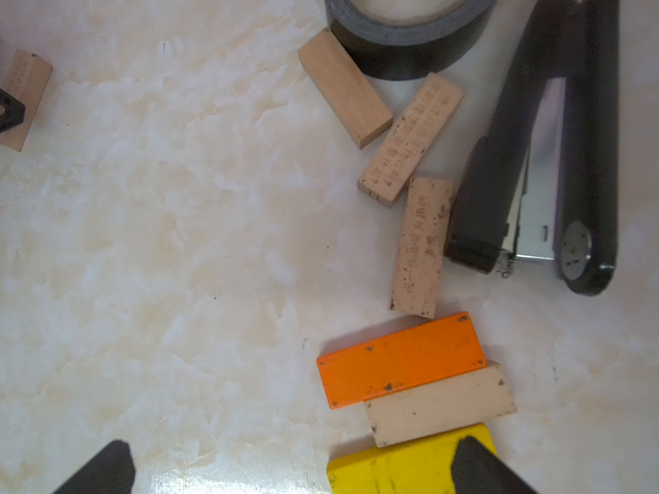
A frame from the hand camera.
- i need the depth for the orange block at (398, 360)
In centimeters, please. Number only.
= 19.4
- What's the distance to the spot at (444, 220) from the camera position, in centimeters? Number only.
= 20.4
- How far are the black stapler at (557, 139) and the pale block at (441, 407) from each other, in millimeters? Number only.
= 146
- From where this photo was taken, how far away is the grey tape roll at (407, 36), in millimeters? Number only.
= 207
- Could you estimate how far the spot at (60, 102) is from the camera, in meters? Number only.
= 0.262
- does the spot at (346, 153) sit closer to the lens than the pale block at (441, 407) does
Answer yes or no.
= No.
